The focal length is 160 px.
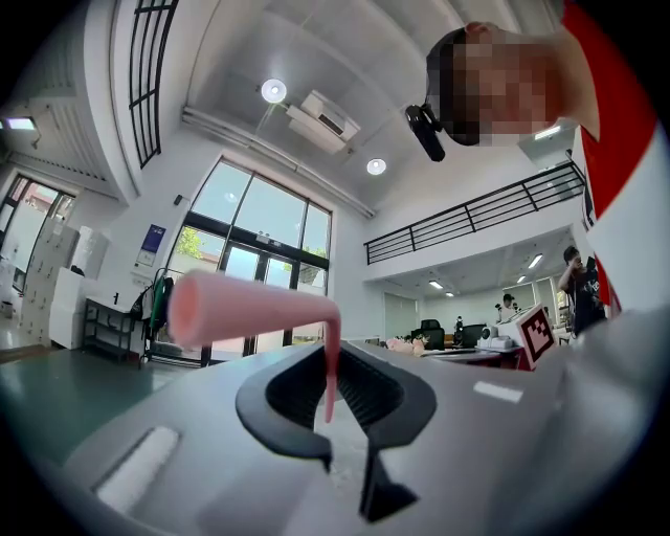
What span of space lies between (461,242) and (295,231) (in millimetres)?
3943

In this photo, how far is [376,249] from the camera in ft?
15.776

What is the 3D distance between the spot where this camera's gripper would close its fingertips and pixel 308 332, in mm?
3727

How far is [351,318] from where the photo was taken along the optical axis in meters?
4.031

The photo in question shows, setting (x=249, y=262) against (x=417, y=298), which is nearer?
(x=249, y=262)

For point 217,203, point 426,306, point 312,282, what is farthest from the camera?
point 426,306

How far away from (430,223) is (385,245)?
55.80 inches

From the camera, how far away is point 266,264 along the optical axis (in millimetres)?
3249

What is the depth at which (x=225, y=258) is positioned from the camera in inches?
105.06

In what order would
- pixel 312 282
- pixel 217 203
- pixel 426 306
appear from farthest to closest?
pixel 426 306 > pixel 312 282 > pixel 217 203

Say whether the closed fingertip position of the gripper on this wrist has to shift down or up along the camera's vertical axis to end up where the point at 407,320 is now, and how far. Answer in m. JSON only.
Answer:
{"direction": "down", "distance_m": 2.247}

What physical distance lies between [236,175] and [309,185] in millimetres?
1922

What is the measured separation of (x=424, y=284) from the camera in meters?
5.185

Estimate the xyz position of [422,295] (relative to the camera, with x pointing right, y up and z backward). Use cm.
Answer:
(405.7, -136.4, -649.6)

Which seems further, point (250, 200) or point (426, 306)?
point (426, 306)

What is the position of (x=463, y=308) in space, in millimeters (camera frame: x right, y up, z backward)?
(5315, -1741, -5225)

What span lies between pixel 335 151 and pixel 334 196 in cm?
137.6

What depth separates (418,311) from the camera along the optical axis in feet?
21.716

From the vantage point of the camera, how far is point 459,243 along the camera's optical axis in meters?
2.972

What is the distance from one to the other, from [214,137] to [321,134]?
2.563 meters

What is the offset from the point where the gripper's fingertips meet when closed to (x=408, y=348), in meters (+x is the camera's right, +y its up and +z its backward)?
(0.273, -0.251, -0.399)

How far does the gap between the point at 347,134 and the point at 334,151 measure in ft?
1.833

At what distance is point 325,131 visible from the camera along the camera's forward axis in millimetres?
3009

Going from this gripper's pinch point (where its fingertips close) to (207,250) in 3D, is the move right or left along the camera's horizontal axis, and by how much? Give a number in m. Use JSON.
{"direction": "left", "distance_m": 2.314}

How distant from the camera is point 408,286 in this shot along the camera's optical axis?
5577 millimetres

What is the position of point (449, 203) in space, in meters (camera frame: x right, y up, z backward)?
(2.948, 1.566, -3.288)

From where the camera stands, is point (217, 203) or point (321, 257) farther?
point (321, 257)
